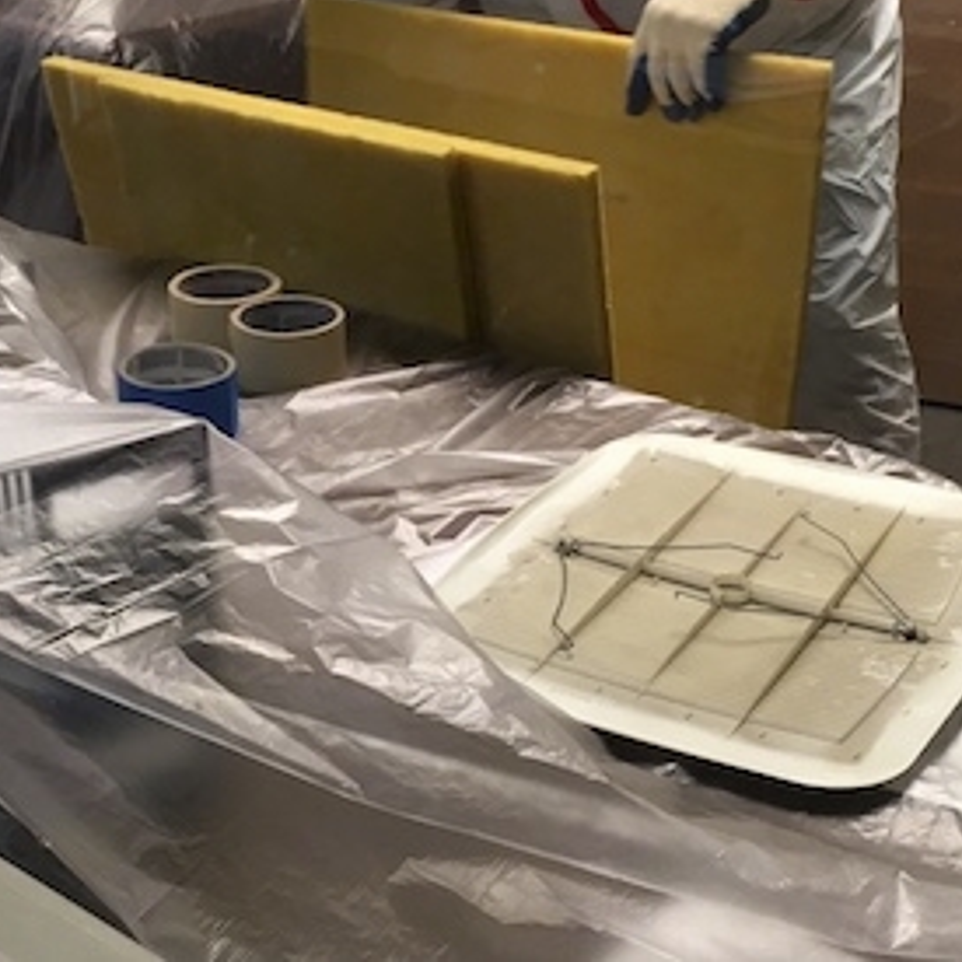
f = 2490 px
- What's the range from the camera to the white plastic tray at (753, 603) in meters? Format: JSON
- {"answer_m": 2.11}
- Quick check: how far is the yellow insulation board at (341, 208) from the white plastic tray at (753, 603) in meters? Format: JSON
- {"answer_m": 0.70}
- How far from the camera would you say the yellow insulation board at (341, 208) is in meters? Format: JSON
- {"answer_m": 2.59}
